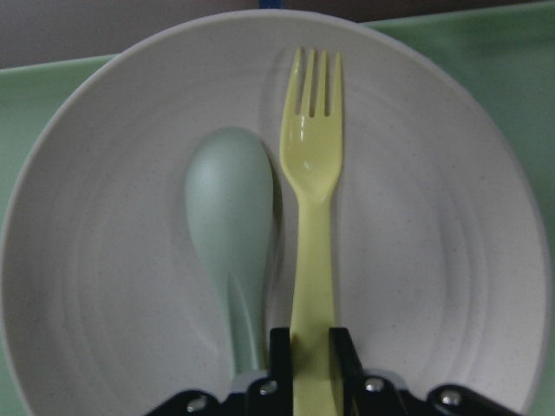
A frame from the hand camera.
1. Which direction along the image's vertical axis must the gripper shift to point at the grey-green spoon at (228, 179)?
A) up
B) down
A
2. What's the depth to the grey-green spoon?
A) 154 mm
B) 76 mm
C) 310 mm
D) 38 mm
A
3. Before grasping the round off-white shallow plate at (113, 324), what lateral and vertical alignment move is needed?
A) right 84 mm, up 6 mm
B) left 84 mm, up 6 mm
B
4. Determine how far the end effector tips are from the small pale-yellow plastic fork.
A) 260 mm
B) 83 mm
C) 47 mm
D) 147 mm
B
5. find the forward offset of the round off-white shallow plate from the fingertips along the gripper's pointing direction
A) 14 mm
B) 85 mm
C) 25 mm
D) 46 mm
A
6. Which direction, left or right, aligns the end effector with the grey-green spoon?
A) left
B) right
A
